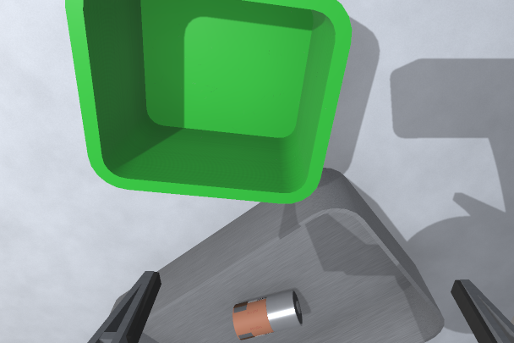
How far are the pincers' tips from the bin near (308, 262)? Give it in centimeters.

21.3cm

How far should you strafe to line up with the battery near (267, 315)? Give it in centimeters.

left by 1.8cm

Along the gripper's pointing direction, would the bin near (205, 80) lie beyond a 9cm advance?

yes

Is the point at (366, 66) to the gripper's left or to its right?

right

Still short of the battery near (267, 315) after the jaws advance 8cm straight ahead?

yes

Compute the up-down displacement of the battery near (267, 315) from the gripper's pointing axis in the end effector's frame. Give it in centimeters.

down by 18.2cm

